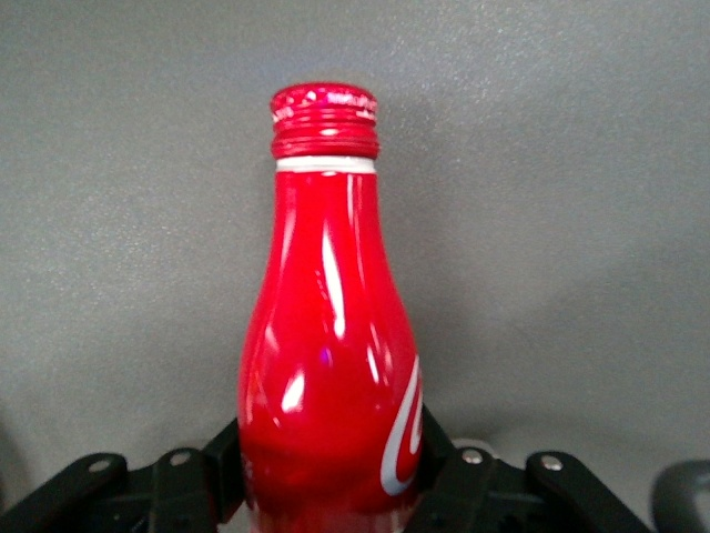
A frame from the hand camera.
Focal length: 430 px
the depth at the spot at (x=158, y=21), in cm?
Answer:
13.8 centimeters
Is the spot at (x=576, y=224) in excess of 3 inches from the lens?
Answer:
Yes
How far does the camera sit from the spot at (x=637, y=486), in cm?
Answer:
15.5 centimeters
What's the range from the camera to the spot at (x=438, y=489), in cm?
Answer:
8.7 centimeters
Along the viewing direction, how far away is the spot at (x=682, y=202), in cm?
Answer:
14.3 centimeters
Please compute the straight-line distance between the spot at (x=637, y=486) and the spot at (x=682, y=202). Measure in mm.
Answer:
103 millimeters
